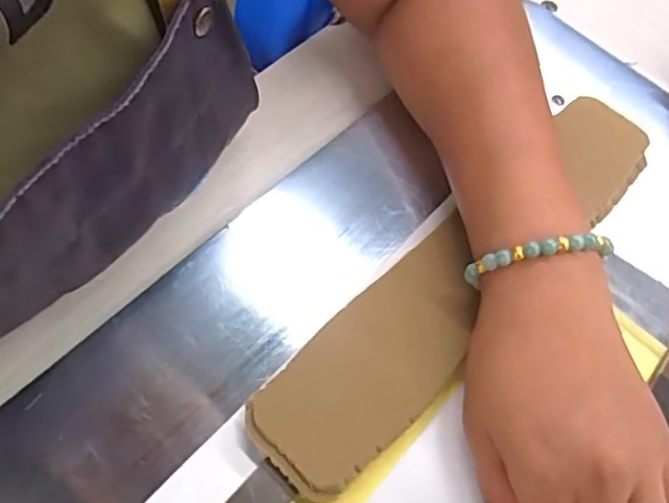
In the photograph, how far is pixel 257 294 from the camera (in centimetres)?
33.2

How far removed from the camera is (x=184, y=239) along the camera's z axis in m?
0.34

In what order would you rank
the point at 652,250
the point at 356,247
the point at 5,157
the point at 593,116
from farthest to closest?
the point at 652,250 > the point at 593,116 > the point at 356,247 > the point at 5,157

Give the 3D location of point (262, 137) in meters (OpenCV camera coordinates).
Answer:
(-0.043, -0.068, 0.386)

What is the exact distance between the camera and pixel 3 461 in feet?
0.92

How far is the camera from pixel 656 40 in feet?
1.55

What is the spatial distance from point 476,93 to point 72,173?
20.0cm

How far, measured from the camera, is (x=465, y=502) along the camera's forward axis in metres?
0.29

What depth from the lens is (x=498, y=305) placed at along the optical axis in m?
0.29

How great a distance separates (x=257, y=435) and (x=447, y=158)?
17.0 centimetres

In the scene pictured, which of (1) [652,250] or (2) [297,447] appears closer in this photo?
(2) [297,447]

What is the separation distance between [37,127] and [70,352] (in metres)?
0.11

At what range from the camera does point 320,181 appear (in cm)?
37.0

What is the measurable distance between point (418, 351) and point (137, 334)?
0.14 meters

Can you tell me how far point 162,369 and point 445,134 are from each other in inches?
7.34

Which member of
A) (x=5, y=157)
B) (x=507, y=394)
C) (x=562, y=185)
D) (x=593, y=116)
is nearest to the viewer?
(x=5, y=157)

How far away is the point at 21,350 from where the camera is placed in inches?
11.96

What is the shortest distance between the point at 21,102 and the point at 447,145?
0.20 meters

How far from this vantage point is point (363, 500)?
285 mm

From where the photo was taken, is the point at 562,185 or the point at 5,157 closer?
the point at 5,157

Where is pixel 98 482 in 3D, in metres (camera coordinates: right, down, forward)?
(-0.104, 0.101, 0.281)

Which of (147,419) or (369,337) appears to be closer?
(147,419)

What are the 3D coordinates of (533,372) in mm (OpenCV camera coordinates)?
(83, 50, 270)
